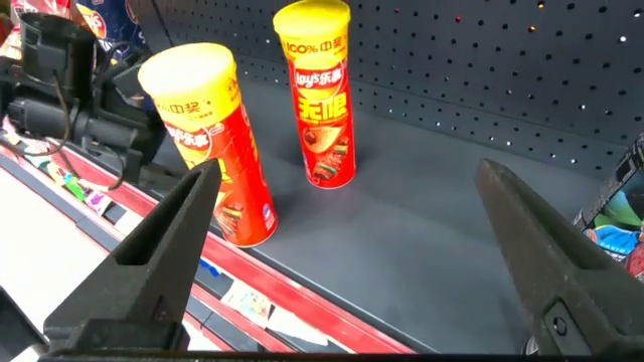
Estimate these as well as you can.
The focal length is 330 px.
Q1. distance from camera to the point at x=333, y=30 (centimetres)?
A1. 27.0

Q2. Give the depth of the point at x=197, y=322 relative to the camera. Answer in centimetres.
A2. 112.6

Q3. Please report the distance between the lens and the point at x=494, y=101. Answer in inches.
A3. 16.0

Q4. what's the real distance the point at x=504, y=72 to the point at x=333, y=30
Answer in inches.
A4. 9.0

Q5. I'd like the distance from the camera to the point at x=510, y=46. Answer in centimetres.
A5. 35.8

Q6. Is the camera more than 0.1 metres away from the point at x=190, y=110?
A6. yes

